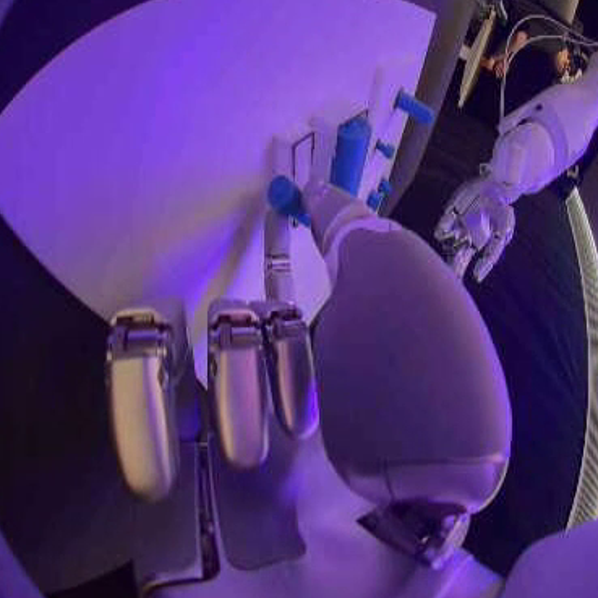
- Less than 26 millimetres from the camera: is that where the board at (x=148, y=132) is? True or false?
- false
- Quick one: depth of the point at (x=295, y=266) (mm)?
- 223 millimetres
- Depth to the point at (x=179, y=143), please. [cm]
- 7.1 centimetres
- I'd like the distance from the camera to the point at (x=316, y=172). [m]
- 0.134 metres
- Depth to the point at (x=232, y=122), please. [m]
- 0.084 metres
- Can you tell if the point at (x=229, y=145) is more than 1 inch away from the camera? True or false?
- true
